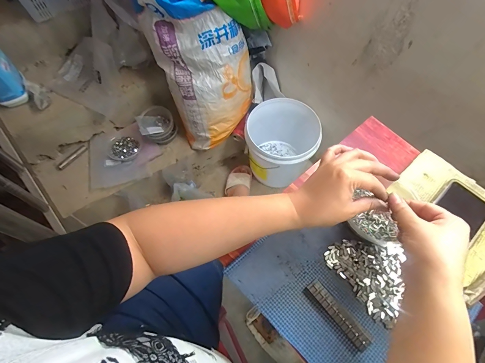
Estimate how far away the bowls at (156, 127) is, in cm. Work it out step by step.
Endpoints: (150, 107), (166, 144)
Real span: about 14.6 cm
Apparent span = sqrt((166 - 150)^2 + (144 - 107)^2) = 40 px
Focal length: about 280 px
Depth = focal length * real span / apparent span = 280 * 14.6 / 40 = 102.2 cm
